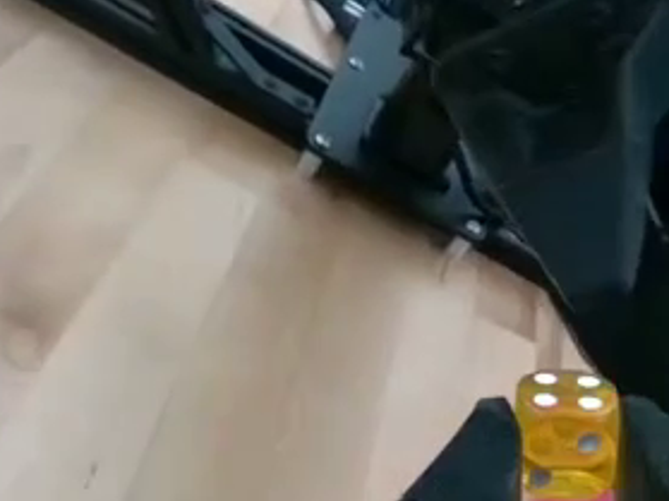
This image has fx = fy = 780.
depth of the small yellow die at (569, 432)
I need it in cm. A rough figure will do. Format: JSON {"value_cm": 10}
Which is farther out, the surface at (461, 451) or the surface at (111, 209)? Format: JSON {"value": "surface at (111, 209)"}
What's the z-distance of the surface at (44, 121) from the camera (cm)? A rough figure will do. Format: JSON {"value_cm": 42}
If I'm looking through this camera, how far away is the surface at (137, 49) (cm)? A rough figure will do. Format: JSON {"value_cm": 48}
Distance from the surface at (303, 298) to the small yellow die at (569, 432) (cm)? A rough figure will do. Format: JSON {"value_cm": 32}
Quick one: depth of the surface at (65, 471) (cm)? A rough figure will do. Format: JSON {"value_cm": 30}
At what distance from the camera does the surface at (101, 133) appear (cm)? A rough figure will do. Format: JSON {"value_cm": 43}
